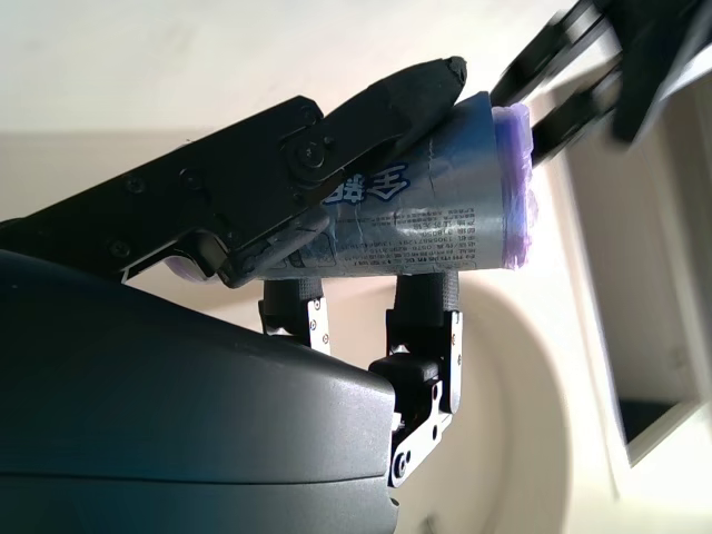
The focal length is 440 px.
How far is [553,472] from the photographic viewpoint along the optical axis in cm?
85.0

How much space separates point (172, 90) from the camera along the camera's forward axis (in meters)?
0.433

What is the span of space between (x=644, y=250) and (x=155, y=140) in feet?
4.959

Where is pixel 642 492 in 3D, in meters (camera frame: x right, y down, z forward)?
(0.633, 0.512, 0.988)

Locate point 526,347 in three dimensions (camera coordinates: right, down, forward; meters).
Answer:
(0.296, 0.146, 0.799)

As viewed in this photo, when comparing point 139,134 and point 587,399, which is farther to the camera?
point 587,399

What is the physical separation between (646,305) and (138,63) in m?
1.662

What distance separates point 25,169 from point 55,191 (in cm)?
3.3

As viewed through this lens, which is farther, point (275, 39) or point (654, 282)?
point (654, 282)

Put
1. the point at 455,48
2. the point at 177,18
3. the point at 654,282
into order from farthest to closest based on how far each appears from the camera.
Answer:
1. the point at 654,282
2. the point at 455,48
3. the point at 177,18

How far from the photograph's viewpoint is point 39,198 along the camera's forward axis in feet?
1.545

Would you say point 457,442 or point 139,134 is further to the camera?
point 457,442

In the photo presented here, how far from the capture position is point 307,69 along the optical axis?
44.9 cm

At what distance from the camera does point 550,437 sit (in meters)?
0.845

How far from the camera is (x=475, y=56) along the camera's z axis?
49.5 centimetres

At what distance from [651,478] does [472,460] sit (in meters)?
0.532

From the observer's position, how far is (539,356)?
2.634 ft

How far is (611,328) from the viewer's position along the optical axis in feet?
5.332

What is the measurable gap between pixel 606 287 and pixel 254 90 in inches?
60.08

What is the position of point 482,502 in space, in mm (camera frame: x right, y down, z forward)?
(226, 453, 840)

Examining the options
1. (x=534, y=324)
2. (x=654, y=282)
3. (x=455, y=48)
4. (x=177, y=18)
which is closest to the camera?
(x=177, y=18)

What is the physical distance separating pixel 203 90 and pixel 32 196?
22.0 centimetres

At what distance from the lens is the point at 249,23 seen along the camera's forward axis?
0.354 meters
